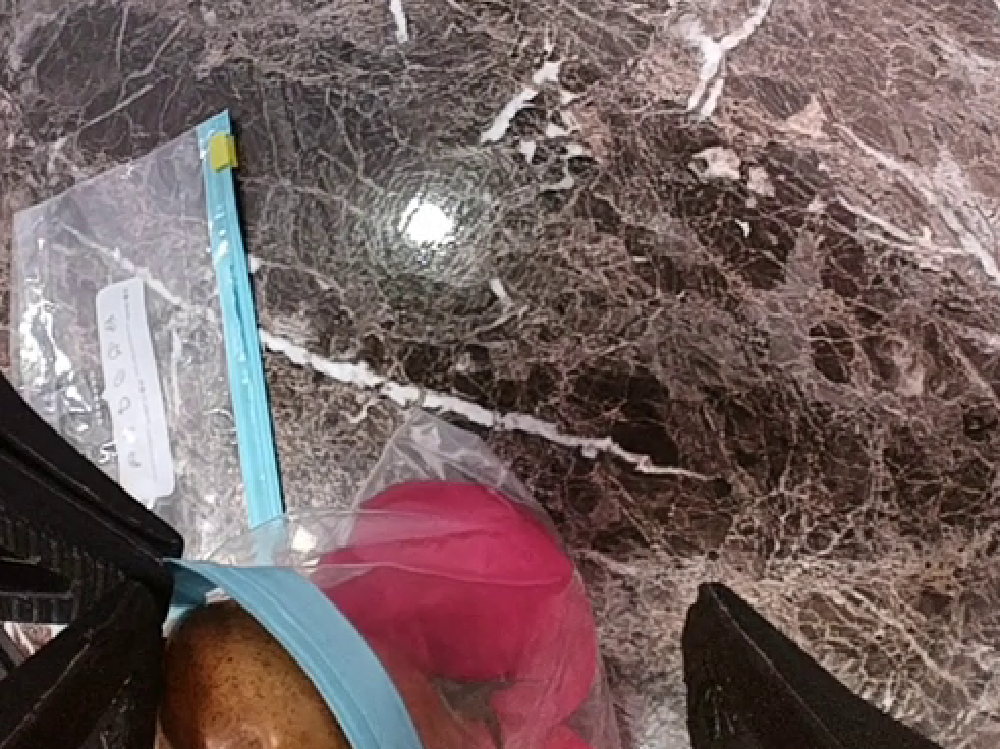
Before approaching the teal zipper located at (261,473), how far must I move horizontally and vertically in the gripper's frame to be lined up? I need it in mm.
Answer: left: 57 mm, down: 76 mm
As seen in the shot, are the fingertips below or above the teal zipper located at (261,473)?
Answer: below
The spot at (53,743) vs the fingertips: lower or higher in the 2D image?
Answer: lower
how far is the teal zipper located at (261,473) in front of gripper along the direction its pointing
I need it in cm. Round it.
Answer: 12 cm
